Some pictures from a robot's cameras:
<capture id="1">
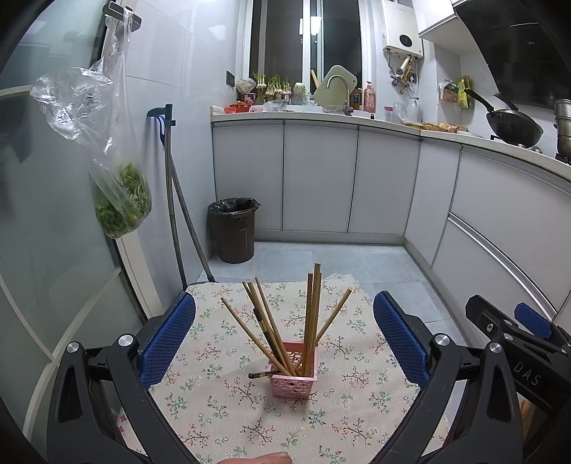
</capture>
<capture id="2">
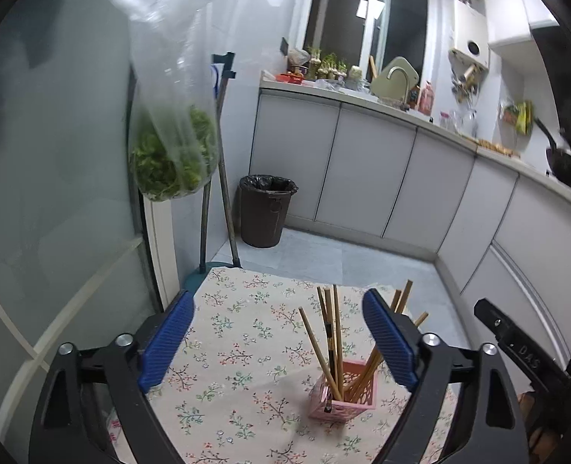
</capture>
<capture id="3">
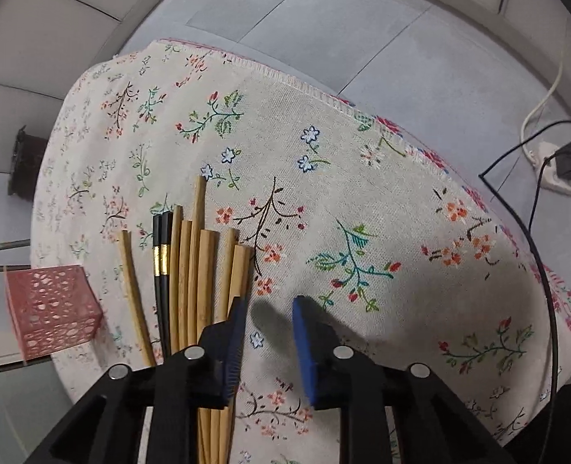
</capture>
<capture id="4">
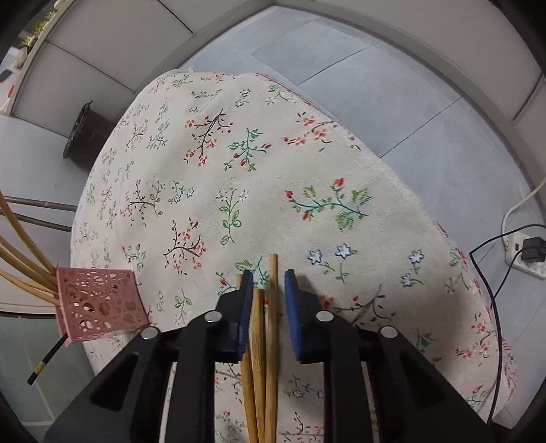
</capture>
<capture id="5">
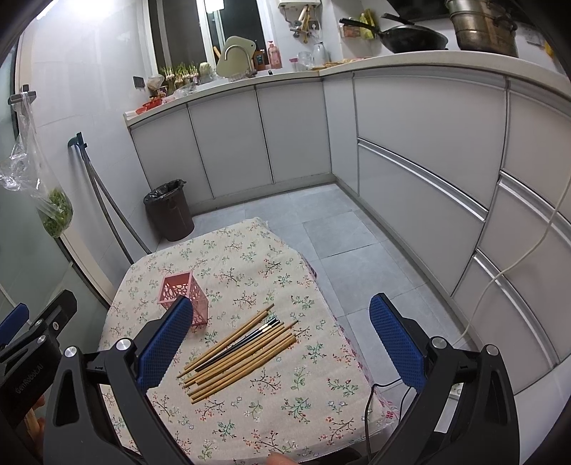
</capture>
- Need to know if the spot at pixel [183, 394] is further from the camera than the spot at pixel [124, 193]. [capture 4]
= nope
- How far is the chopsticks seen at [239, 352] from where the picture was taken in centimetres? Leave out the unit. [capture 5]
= 37.6
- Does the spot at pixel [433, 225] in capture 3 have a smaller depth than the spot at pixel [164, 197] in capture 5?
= yep
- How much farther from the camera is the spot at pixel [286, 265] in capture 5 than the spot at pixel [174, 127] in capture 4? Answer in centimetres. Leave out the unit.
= 35.9
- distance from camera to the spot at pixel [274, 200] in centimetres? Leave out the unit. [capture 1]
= 127.4
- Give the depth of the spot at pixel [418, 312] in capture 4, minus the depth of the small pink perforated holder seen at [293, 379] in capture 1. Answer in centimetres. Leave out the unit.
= -17.8
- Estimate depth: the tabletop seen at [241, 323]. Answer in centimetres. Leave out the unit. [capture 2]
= 43.5
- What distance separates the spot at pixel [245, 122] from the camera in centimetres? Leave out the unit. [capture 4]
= 17.2
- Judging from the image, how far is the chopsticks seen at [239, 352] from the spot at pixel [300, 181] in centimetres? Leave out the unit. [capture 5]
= 125.3
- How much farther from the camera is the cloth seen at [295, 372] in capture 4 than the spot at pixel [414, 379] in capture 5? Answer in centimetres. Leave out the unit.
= 6.1
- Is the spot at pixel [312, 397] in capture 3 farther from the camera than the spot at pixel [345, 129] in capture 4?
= nope
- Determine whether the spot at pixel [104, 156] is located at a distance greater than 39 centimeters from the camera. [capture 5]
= yep
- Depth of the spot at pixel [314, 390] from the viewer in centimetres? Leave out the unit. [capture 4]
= 11.4
